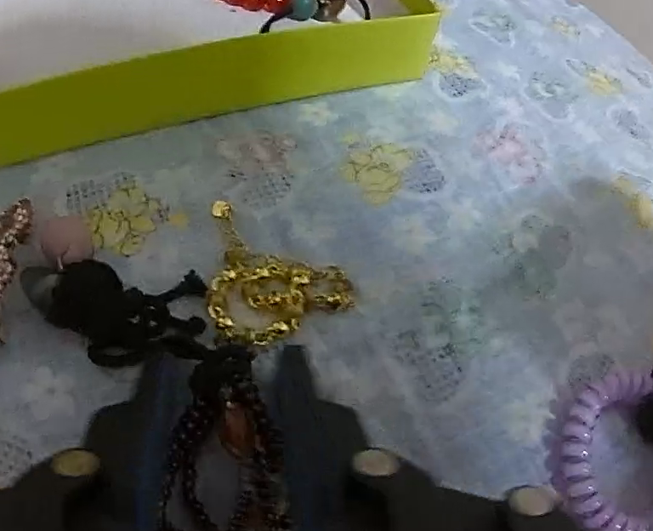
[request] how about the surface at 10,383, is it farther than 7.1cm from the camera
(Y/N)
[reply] Y
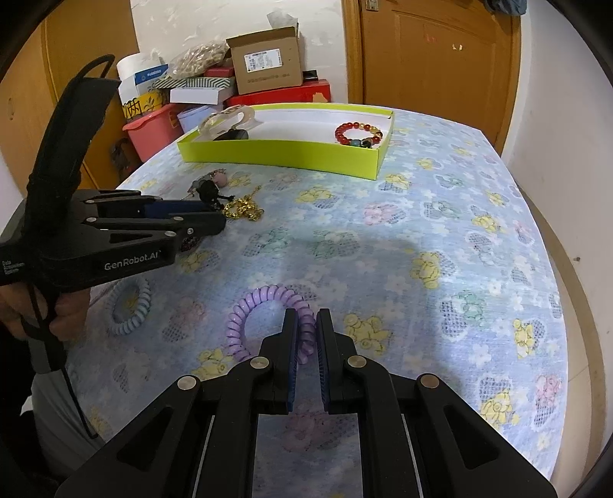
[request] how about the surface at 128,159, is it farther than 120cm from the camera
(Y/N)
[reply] N
